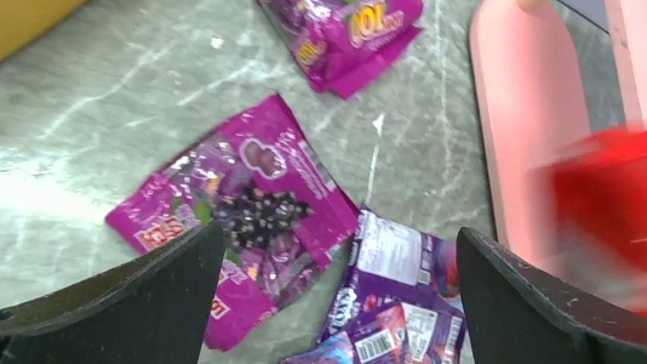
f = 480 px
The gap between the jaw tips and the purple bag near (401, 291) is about 0.307 m.
